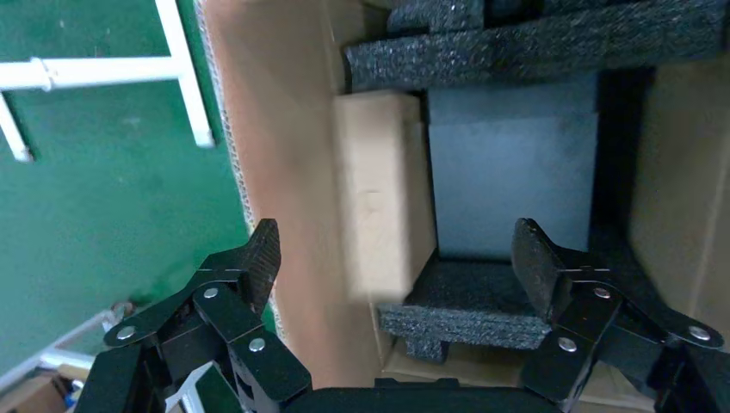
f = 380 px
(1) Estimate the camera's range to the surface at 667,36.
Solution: It's about 8.9 inches away.
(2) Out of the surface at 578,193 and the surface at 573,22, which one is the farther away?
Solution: The farther one is the surface at 578,193.
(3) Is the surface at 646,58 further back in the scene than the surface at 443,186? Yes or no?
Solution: No
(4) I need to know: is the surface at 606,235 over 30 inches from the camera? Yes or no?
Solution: No
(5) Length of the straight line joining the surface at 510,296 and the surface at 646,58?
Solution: About 8.3 inches, straight-line.
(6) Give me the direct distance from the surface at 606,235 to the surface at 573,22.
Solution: Roughly 9.2 inches in a straight line.
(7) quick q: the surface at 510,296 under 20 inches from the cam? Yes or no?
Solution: Yes
